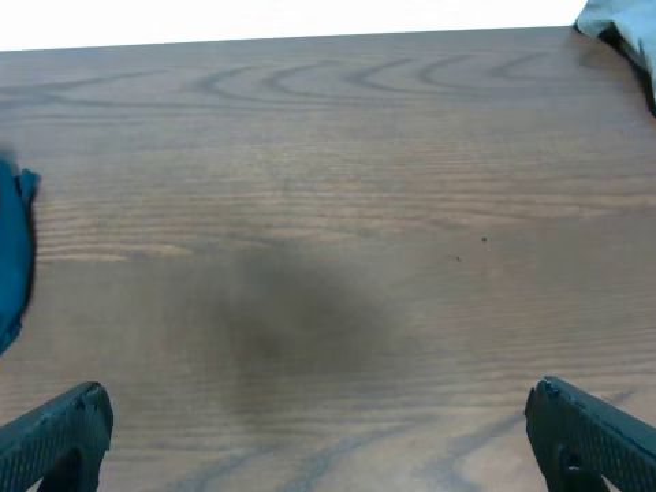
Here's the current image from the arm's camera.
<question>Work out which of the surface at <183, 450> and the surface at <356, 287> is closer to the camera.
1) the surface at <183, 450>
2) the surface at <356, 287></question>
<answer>1)</answer>
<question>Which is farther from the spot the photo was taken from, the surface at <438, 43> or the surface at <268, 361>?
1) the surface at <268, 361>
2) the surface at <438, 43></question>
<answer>2)</answer>
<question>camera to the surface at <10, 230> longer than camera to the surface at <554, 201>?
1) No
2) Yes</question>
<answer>1)</answer>
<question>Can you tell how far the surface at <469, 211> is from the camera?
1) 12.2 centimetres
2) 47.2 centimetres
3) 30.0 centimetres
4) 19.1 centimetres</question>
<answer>2)</answer>
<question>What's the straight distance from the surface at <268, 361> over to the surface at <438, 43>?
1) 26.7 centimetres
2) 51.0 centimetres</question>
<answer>2)</answer>
